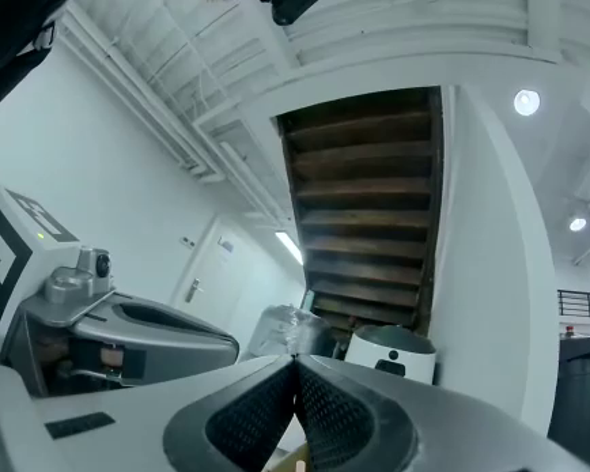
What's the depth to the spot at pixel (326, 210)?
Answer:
1.886 meters
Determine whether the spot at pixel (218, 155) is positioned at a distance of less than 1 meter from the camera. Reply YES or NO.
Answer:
NO
